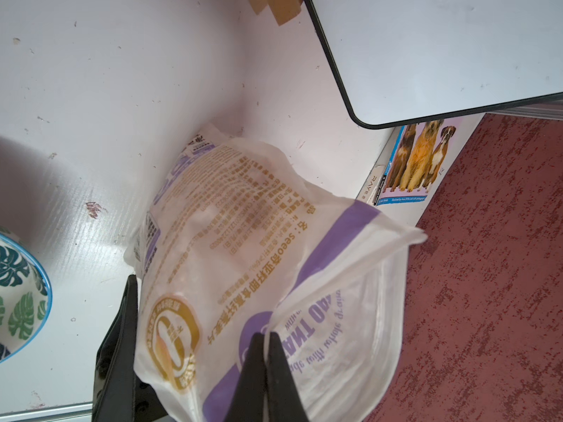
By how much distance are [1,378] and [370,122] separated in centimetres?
43.9

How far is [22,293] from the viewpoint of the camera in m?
0.17

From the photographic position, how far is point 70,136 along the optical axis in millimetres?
172

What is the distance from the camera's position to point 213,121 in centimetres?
22.9

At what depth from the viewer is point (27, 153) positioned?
162mm

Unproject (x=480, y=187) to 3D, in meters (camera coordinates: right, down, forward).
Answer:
(0.442, -0.050, 0.563)

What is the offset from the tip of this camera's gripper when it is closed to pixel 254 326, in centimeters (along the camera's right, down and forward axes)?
(-0.5, -0.5, 0.2)

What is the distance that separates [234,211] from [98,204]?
0.15m

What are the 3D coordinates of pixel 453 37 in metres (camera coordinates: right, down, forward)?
(0.119, -0.114, 0.174)

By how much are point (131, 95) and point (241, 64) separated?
0.334ft

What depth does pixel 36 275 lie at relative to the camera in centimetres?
16.1

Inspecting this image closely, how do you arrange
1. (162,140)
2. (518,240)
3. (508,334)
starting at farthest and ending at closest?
(518,240) → (508,334) → (162,140)

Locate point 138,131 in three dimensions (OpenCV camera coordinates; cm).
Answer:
(-12.4, -6.4, 19.7)

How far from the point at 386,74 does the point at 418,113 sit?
0.05 meters

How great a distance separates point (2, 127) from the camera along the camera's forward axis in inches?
5.92

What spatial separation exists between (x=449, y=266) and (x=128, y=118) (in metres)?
0.65

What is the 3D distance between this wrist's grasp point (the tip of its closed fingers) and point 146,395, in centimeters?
11.9

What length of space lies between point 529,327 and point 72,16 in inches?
28.60

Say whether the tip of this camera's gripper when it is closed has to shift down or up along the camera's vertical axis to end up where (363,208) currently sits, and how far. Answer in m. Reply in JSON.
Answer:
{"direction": "up", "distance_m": 0.051}

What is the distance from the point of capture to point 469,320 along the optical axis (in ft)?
1.66

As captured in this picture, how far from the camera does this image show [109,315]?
247 mm

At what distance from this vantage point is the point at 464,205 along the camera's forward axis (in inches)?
22.54

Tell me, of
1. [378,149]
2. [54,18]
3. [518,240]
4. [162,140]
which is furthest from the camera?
[518,240]

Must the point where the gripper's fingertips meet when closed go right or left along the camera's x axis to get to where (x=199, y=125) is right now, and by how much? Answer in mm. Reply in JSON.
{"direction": "left", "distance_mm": 73}

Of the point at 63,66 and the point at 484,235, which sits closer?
the point at 63,66

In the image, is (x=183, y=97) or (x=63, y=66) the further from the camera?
(x=183, y=97)

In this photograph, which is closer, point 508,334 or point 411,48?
point 411,48
